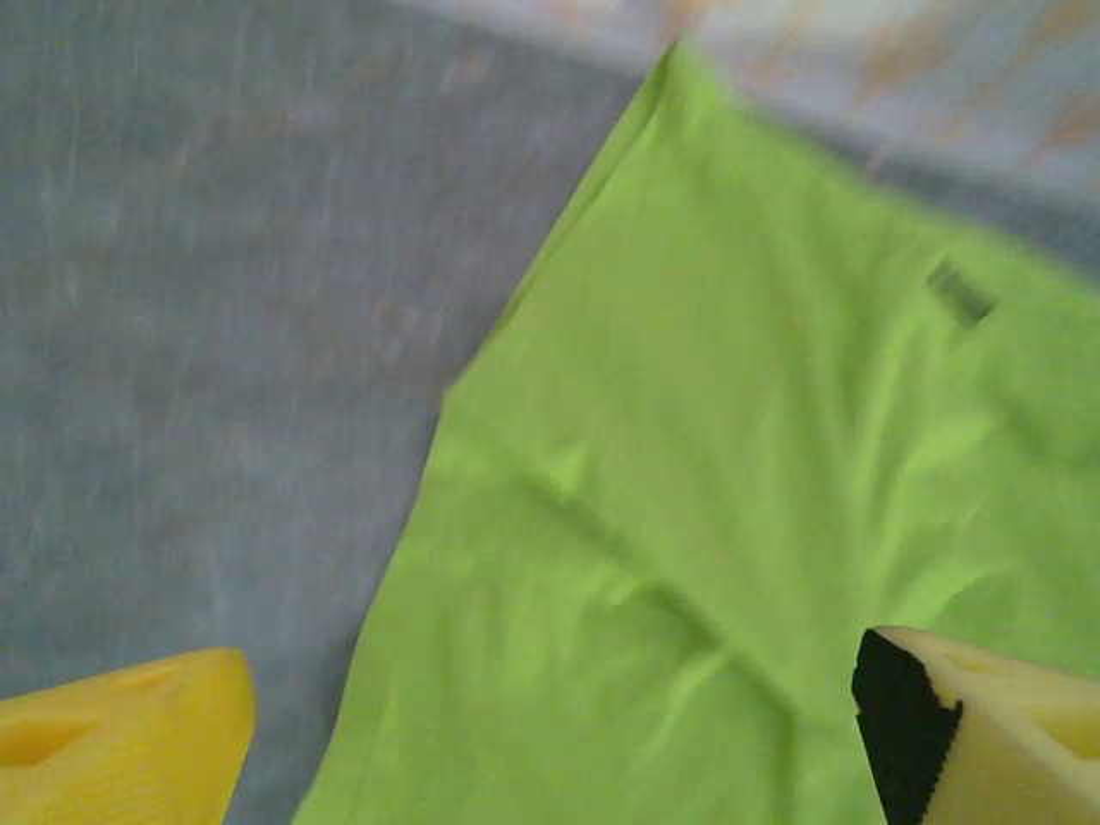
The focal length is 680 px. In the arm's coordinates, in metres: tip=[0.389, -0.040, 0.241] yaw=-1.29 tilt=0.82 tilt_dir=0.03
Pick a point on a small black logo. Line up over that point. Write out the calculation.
Small black logo: pixel (946, 282)
Spot straight below the gripper: (431, 655)
Offset right in the picture ~ 0.314 m
Offset up in the picture ~ 0.219 m
Picture right, in the arm's axes = (cos(yaw), sin(yaw)) = (cos(-1.29), sin(-1.29)) = (0.277, -0.961)
Picture up, in the arm's axes = (-sin(yaw), cos(yaw)) = (0.961, 0.277)
Move = offset right * picture right + offset up * picture up = 0.314 * (0.277, -0.961) + 0.219 * (0.961, 0.277) = (0.297, -0.241) m
Goal = tip + move = (0.389, -0.040) + (0.297, -0.241) = (0.686, -0.281) m
Distance to move = sqrt(0.297**2 + (-0.241)**2) = 0.382 m
Lined up already (within 0.02 m)? 0.382 >= 0.02, so no
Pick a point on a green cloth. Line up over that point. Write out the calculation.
Green cloth: pixel (777, 411)
Spot straight below the gripper: (431, 655)
Offset right in the picture ~ 0.184 m
Offset up in the picture ~ 0.125 m
Picture right, in the arm's axes = (cos(yaw), sin(yaw)) = (cos(-1.29), sin(-1.29)) = (0.277, -0.961)
Picture up, in the arm's axes = (-sin(yaw), cos(yaw)) = (0.961, 0.277)
Move = offset right * picture right + offset up * picture up = 0.184 * (0.277, -0.961) + 0.125 * (0.961, 0.277) = (0.171, -0.142) m
Goal = tip + move = (0.389, -0.040) + (0.171, -0.142) = (0.560, -0.182) m
Distance to move = sqrt(0.171**2 + (-0.142)**2) = 0.222 m
Lined up already (within 0.02 m)? 0.222 >= 0.02, so no
